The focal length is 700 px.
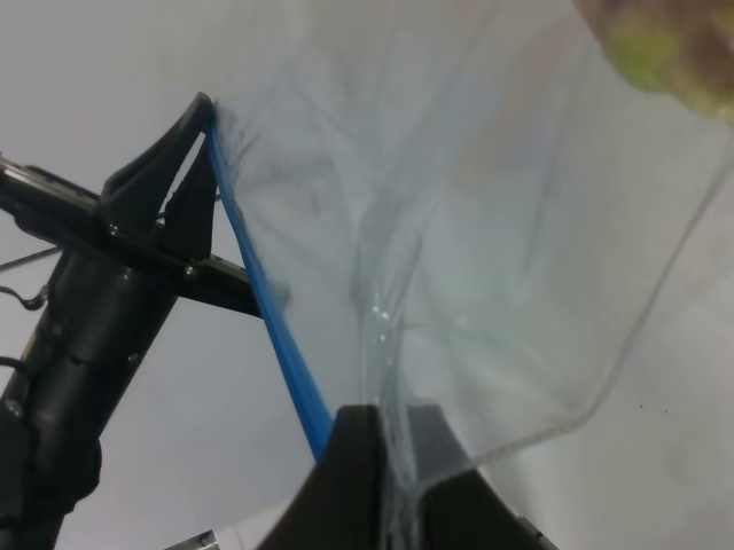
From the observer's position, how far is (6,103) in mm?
464

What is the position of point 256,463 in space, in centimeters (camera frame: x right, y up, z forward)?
(-8.4, -13.9, 52.0)

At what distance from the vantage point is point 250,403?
0.509 meters

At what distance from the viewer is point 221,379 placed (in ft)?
1.664

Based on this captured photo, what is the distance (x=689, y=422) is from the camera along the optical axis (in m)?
0.315

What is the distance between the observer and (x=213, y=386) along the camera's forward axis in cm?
51.0

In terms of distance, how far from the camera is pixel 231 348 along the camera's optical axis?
0.500 m

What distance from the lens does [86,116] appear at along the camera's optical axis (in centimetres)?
46.0

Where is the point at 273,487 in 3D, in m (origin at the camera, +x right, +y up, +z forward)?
(-0.072, -0.158, 0.523)

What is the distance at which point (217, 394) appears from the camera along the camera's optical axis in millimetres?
511

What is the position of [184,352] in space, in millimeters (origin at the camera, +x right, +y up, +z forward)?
(-135, -55, 509)

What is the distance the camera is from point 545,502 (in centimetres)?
46.2
